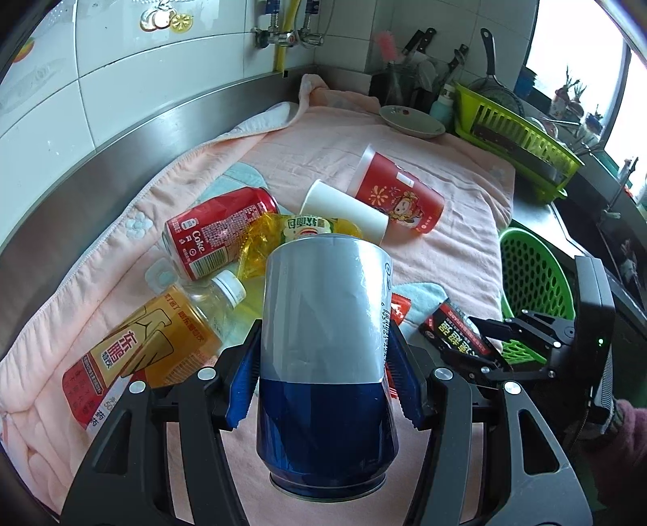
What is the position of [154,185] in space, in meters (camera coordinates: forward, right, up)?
(0.275, -0.237, 0.105)

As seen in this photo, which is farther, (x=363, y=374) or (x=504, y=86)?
(x=504, y=86)

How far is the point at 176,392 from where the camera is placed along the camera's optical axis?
0.067 metres

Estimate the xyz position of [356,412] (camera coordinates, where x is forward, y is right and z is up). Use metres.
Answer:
(0.073, 0.010, -0.051)

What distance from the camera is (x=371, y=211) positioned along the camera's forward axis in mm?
244

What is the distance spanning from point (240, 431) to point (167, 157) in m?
0.364

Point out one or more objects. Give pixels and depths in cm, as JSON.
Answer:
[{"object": "plate", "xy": [412, 119], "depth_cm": 58.6}, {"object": "red Coke can", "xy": [218, 239], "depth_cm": 20.3}, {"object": "pink towel", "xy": [445, 251], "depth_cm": 29.7}, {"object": "green dish rack", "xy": [521, 134], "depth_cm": 41.4}, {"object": "yellow wrapper", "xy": [275, 239], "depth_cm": 20.1}, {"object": "tea bottle", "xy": [161, 336], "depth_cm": 13.3}]

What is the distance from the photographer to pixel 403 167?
0.416m

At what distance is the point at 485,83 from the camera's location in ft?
1.398

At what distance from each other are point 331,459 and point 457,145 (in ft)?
2.147

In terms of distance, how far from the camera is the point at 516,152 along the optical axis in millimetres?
447

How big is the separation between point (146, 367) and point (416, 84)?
0.874 m

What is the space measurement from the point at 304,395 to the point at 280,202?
0.279 metres

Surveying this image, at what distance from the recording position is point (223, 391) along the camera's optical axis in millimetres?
70

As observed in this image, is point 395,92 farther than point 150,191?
Yes

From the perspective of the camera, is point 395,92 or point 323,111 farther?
point 395,92

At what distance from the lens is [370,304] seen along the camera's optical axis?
0.301 feet

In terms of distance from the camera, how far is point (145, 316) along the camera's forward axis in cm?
13.7
